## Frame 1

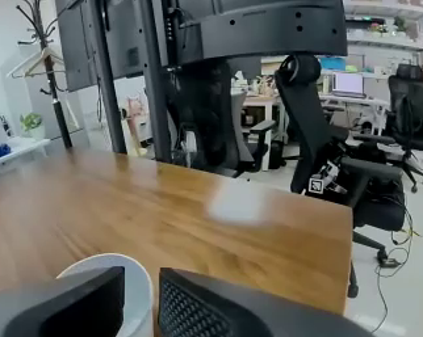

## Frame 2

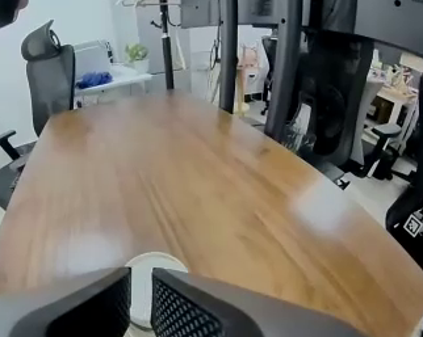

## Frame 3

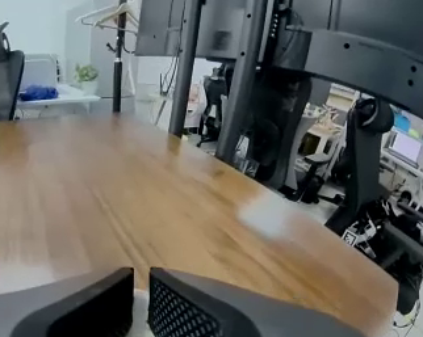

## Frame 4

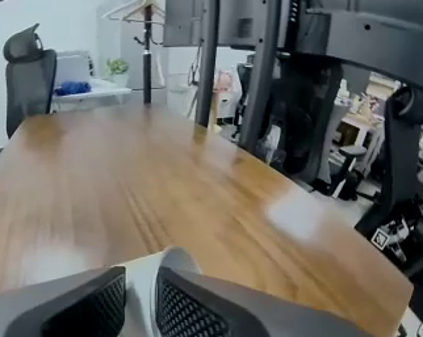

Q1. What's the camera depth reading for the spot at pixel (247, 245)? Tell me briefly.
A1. Its depth is about 24.2 centimeters.

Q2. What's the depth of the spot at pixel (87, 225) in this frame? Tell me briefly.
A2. It's roughly 20.2 centimeters from the lens.

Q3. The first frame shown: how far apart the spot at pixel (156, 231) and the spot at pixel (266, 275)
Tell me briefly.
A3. Close to 15.4 centimeters.

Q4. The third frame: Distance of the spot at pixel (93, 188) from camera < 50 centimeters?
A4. Yes.

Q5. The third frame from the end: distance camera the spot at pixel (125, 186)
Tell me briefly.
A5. Estimated at 30.4 centimeters.

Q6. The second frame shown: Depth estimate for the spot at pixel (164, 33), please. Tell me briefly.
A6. 92.3 centimeters, roughly.

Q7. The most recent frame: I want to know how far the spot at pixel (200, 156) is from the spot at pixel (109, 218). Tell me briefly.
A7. That's roughly 25.4 centimeters.

